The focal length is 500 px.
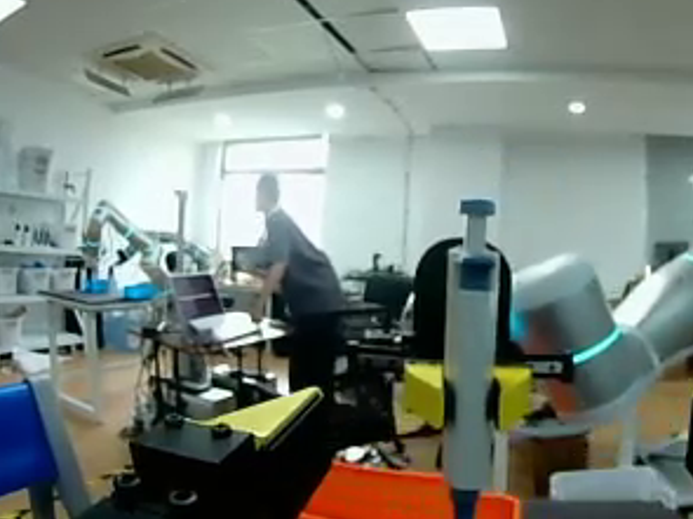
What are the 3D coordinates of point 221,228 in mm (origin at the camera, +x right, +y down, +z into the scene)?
(-1593, -349, 6185)

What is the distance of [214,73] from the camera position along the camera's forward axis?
13.673 ft

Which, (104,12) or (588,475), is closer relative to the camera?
(588,475)

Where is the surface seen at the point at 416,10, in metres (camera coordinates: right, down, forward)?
(0.366, -1.546, 2.827)

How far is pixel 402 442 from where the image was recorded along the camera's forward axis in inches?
109.26

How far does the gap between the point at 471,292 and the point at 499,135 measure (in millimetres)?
5255

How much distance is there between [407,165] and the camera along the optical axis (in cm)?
535.4

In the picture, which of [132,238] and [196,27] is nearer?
[132,238]

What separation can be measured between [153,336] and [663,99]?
4.13 meters

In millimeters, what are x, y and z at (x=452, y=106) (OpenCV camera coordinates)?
(966, -1448, 4502)

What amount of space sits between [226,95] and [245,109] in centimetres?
44.7

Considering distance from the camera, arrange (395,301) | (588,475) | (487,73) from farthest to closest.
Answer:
1. (487,73)
2. (395,301)
3. (588,475)

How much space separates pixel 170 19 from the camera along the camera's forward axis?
3.07 m

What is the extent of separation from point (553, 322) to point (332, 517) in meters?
0.42

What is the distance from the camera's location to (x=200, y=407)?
261.0 cm

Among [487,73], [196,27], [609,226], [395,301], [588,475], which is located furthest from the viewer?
[609,226]

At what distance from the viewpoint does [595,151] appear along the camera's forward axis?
4751 millimetres

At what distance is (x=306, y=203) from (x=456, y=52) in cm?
276.8

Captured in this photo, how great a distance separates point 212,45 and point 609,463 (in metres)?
3.90

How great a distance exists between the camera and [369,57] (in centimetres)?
369.8

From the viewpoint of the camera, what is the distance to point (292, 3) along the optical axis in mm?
2839

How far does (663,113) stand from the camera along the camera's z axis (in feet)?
12.57

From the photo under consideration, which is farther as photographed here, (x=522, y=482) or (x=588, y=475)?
(x=522, y=482)
